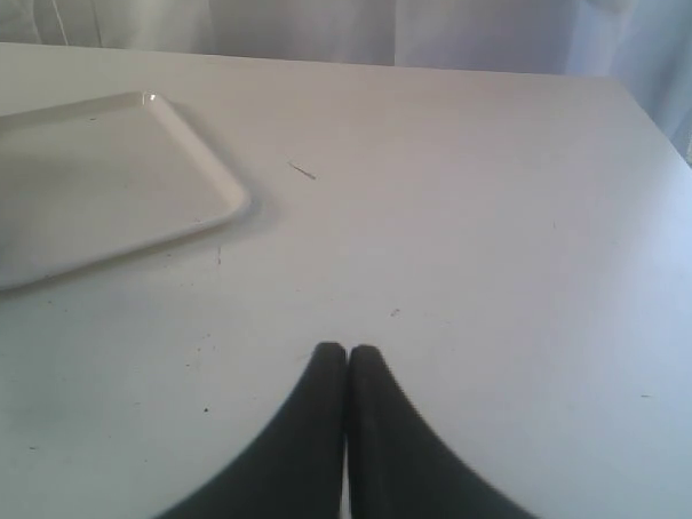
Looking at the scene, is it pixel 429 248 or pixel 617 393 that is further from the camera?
pixel 429 248

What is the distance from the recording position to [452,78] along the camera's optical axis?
2.215 feet

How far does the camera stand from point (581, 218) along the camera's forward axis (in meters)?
0.441

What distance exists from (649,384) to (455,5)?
535mm

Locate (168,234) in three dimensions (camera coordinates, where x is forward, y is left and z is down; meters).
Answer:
(0.417, 0.131, -0.018)

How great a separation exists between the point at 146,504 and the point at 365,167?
1.073 feet

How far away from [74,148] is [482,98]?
0.424m

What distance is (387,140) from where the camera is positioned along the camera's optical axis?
0.546 m

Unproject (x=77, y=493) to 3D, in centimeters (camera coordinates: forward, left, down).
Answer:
(26.6, 12.3, 10.6)

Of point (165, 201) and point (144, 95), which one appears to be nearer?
point (165, 201)

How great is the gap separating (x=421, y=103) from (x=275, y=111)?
161 millimetres

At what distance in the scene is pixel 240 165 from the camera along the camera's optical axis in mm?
506

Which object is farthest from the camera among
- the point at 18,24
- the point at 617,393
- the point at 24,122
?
the point at 18,24

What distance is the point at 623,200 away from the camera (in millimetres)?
462

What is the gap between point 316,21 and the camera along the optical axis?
72.3 cm

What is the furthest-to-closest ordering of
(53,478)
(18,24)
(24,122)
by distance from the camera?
(18,24) > (24,122) > (53,478)

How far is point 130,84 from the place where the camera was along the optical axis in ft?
2.135

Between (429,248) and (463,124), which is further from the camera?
(463,124)

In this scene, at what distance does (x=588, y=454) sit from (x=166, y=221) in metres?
0.323

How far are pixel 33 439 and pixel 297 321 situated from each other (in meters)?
0.149

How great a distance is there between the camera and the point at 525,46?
0.702m

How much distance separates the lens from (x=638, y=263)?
0.399 meters

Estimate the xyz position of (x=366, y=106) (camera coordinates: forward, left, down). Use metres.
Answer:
(0.609, -0.023, -0.167)
